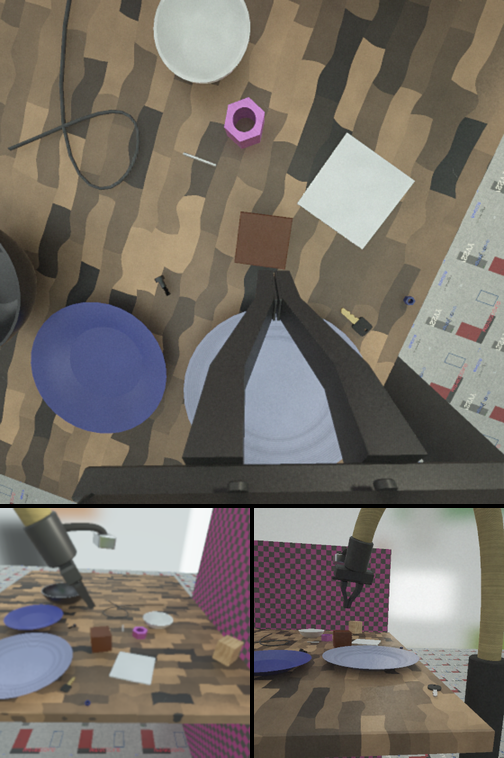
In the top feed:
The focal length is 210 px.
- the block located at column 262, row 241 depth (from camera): 0.199 m
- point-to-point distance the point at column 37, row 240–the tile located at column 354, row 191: 0.393 m
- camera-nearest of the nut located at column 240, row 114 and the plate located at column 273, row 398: The nut
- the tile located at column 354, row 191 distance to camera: 0.235 m
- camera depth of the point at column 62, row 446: 0.294 m
